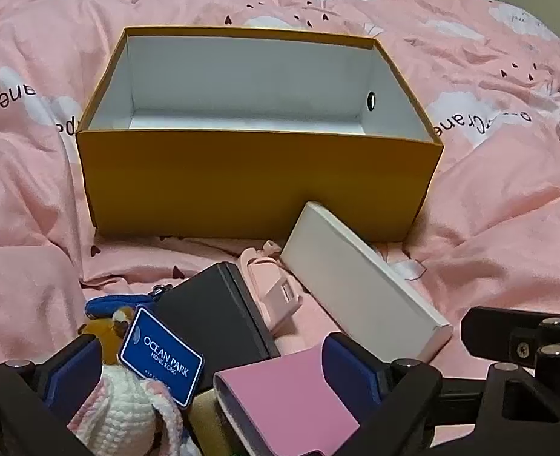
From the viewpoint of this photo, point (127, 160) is 33.7 centimeters away.
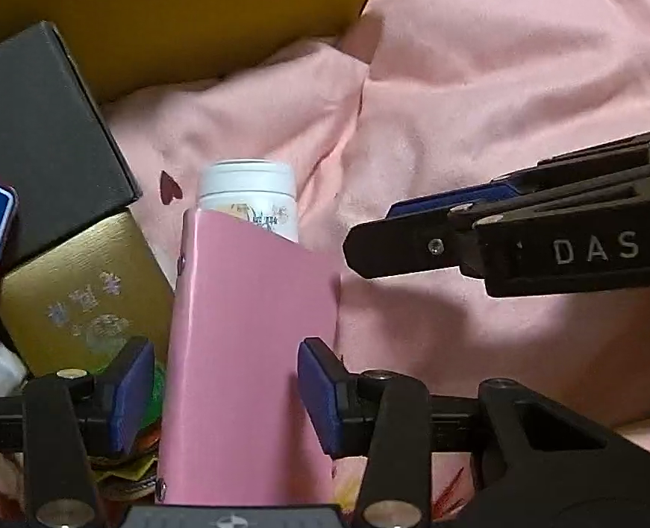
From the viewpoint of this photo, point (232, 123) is 24.2 centimeters away.
